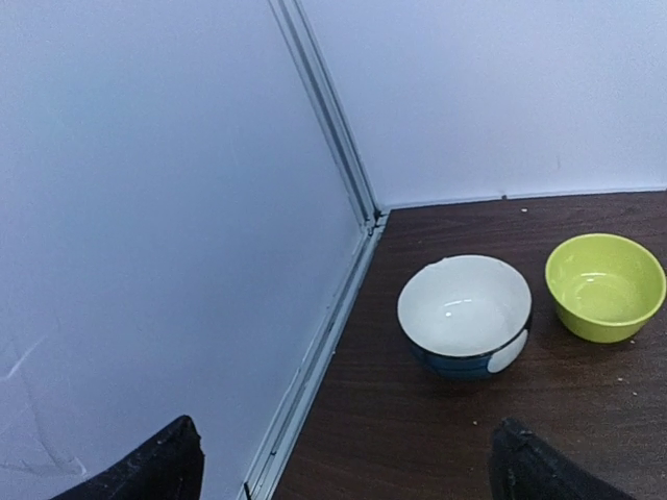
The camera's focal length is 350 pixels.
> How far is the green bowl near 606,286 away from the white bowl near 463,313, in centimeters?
About 14.9 centimeters.
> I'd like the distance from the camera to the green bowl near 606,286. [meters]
About 0.273 meters.
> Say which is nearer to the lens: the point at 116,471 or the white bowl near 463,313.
The point at 116,471.
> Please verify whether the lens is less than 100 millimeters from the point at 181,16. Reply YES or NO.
NO.
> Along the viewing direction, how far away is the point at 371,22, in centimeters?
About 39.2 centimeters.
